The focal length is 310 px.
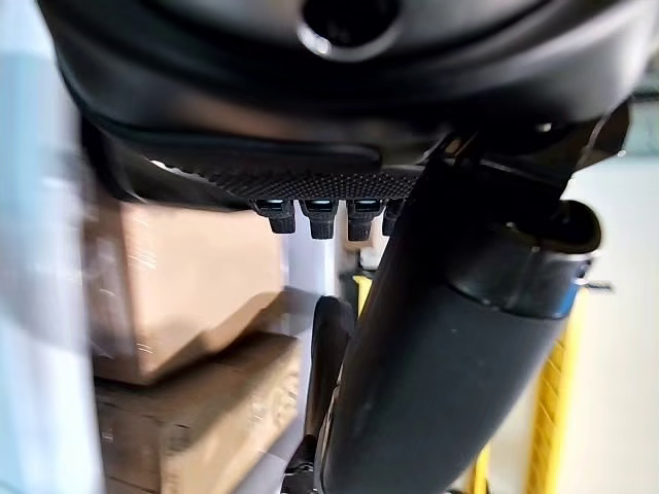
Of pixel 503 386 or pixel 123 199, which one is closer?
pixel 503 386

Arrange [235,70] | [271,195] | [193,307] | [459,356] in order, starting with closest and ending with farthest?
[235,70], [459,356], [271,195], [193,307]

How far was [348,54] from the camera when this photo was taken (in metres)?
0.043

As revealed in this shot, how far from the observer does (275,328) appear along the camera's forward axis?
0.536 metres

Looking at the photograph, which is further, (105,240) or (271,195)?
(105,240)

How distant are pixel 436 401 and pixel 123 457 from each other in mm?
386

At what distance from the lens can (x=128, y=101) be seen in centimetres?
5.3

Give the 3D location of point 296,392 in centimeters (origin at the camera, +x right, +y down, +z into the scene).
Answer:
(-8.5, 23.4, 55.2)

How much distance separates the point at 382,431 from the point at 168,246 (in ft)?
1.088

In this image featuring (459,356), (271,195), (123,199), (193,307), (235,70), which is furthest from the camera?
(193,307)

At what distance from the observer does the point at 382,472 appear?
8.7 cm

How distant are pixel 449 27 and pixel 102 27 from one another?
0.048m

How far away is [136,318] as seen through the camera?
312mm

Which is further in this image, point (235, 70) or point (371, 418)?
point (371, 418)

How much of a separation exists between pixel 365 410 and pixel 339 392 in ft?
0.039

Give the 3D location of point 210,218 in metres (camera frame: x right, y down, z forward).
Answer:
(-0.168, -0.053, 0.390)

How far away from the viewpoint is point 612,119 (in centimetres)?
5.2

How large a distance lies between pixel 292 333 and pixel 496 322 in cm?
53.2

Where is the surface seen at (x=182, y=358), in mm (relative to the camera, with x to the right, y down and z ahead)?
(-189, 115, 365)

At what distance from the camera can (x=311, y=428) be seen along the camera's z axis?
332 mm

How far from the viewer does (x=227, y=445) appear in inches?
15.20

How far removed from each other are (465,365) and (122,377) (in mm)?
373

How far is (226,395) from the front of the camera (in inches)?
15.06
